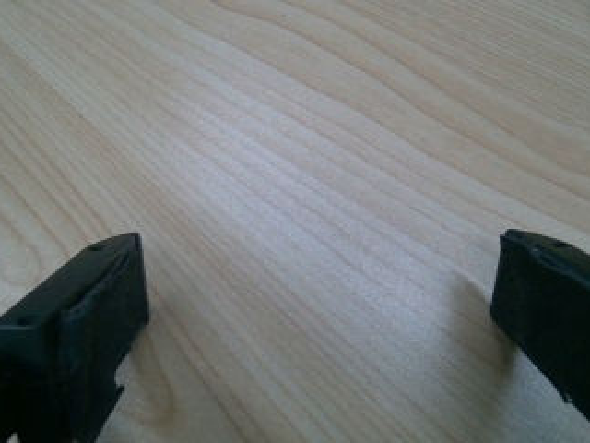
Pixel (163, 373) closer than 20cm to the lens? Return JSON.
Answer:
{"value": true}
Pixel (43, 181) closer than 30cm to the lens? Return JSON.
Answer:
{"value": true}
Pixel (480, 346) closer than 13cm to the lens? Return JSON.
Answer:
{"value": true}
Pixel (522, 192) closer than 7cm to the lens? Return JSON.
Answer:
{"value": false}
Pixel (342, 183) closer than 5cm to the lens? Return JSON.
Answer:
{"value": false}
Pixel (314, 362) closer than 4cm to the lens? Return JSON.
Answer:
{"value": false}
